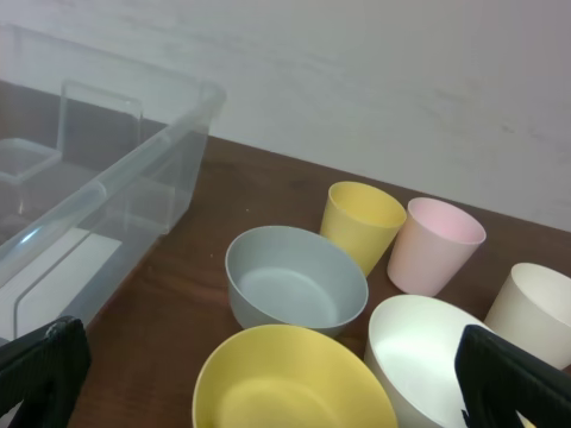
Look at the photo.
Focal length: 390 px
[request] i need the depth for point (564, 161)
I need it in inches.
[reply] 23.2
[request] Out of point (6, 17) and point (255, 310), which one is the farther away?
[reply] point (6, 17)
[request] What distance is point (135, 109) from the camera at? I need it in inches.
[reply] 15.6
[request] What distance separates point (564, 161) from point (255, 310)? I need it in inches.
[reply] 21.7
